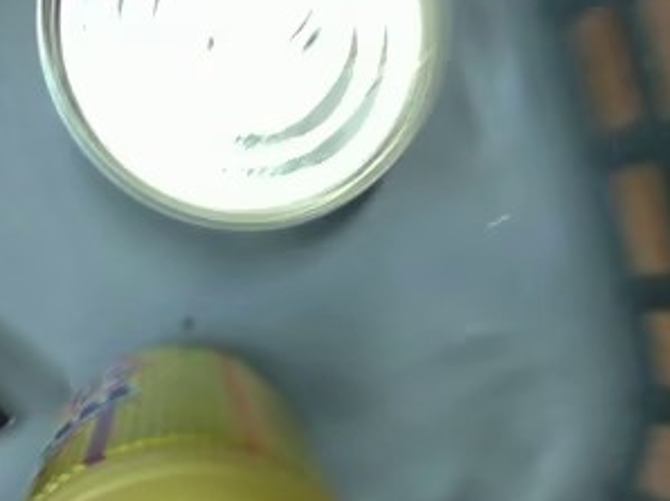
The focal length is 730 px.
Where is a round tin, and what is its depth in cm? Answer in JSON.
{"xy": [239, 5], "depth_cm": 13.3}
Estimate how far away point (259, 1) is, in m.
0.133
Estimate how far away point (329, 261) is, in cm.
17.7
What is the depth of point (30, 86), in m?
0.160
